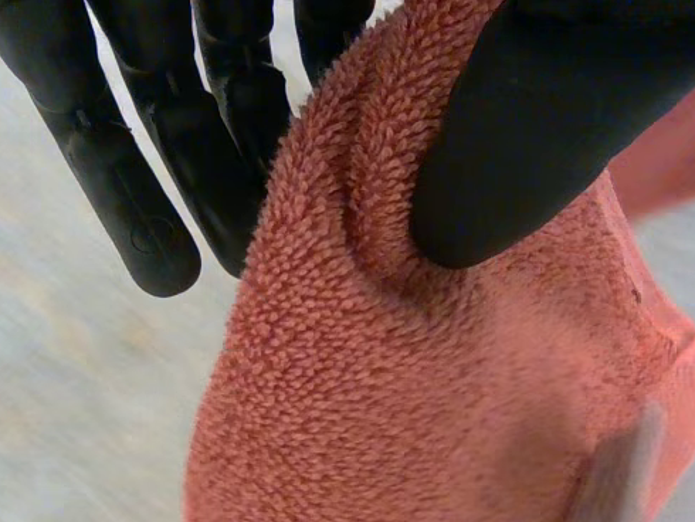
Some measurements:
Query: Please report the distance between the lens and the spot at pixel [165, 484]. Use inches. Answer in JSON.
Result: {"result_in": 19.6}
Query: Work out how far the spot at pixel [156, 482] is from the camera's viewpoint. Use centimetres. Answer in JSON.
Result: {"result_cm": 49.7}
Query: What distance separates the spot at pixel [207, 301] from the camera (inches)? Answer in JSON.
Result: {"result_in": 21.4}
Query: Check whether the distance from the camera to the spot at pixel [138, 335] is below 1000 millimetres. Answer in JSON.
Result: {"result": true}
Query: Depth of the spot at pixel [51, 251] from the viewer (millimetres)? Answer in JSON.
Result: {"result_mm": 524}
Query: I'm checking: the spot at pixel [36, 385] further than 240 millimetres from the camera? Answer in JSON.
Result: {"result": true}
